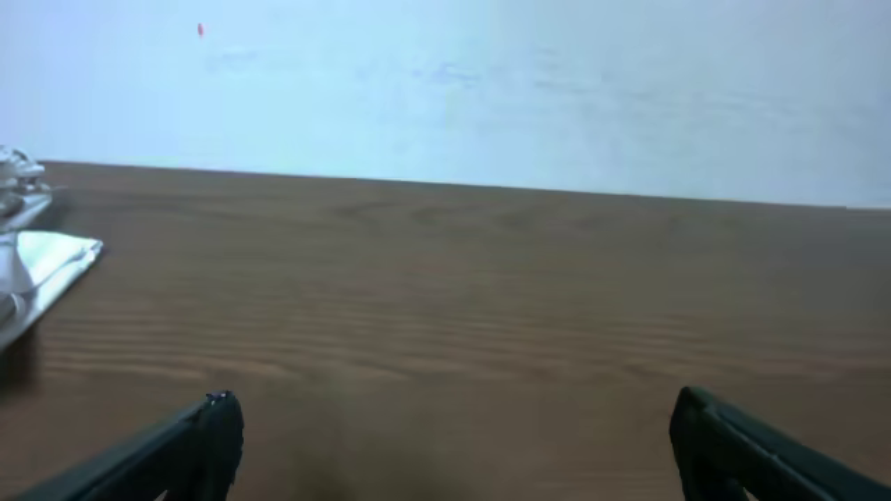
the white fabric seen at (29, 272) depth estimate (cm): 35.2
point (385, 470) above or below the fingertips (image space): below
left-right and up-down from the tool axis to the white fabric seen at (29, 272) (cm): left by 32.9, then down by 9.7
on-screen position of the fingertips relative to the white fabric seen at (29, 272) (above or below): below
